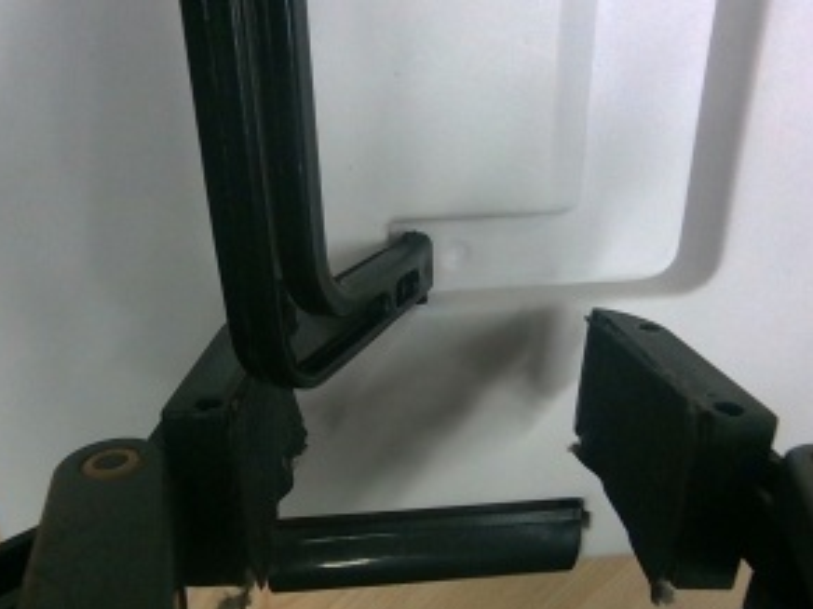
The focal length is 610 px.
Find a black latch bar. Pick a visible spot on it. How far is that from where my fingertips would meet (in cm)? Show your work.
Where the fingertips would meet: pixel (434, 375), depth ~ 11.4 cm
Black latch bar: pixel (420, 546), depth ~ 13.1 cm
Forward = object depth - fingertip depth = 13.1 - 11.4 = 1.7 cm
Right of the fingertips ~ -0.2 cm
Down from the fingertips ~ 3.8 cm
Total distance = sqrt(forward**2 + right**2 + down**2) = sqrt(1.7**2 + (-0.2)**2 + 3.8**2) = 4.2 cm
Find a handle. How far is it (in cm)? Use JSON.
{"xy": [258, 180], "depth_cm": 5.4}
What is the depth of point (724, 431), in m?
0.069
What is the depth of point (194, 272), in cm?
11.0
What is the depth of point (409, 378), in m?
0.123
